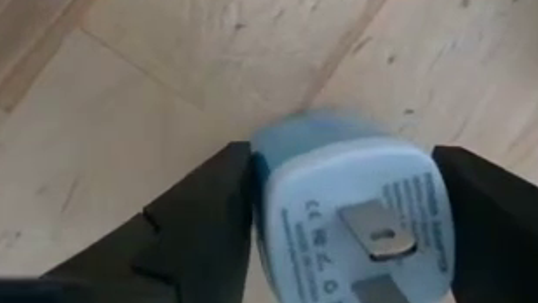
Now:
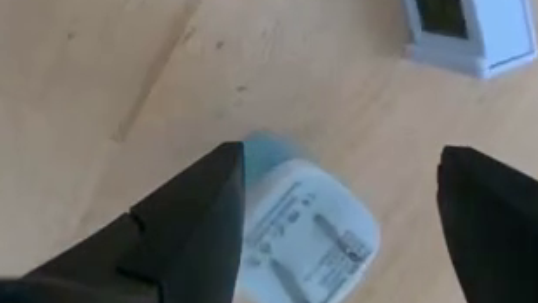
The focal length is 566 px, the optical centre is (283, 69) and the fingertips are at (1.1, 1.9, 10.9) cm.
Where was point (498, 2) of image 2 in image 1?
out of view
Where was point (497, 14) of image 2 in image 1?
out of view
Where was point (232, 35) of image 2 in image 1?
[406, 50]
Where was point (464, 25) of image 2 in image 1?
out of view
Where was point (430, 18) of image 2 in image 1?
out of view
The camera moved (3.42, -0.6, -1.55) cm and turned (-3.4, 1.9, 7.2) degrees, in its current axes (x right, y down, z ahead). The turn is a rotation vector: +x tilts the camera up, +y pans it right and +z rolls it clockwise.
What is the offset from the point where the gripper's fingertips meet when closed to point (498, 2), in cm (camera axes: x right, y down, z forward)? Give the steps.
Match in image 1: out of view, so can't triangulate
Estimated depth ≈ 12.1 cm
Right of the camera = (x - centre x) * depth / focal length = (498 - 283) * 12.1 / 566 = 4.6 cm
Down from the camera = (y - centre y) * depth / focal length = (2 - 69) * 12.1 / 566 = -1.4 cm
From the fingertips = (right, down, depth) - fingertips = (4.6, -1.4, 12.1) - (1.1, 1.9, 10.9) = (3.5, -3.3, 1.2) cm
Between the fingers? no
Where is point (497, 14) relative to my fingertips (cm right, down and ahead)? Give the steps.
Match in image 1: out of view, so can't triangulate
Estimated depth ≈ 12.1 cm
Right of the camera = (x - centre x) * depth / focal length = (497 - 283) * 12.1 / 566 = 4.6 cm
Down from the camera = (y - centre y) * depth / focal length = (14 - 69) * 12.1 / 566 = -1.2 cm
From the fingertips = (right, down, depth) - fingertips = (4.6, -1.2, 12.1) - (1.1, 1.9, 10.9) = (3.5, -3.1, 1.2) cm
Between the fingers? no
